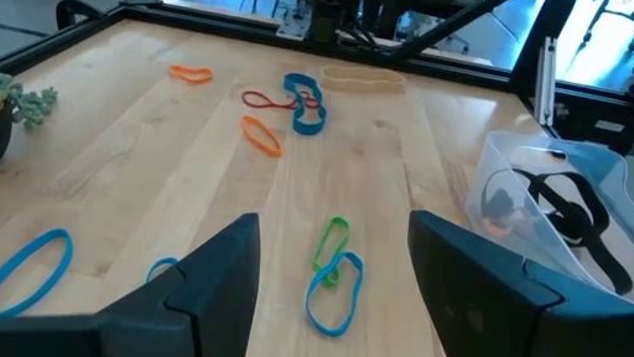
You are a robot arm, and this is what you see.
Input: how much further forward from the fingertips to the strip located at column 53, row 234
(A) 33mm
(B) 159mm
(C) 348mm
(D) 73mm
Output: (B) 159mm
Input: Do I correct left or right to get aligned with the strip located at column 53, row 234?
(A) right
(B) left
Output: (B) left
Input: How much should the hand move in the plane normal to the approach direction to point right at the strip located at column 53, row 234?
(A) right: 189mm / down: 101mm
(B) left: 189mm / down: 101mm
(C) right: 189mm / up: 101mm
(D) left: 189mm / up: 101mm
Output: (B) left: 189mm / down: 101mm
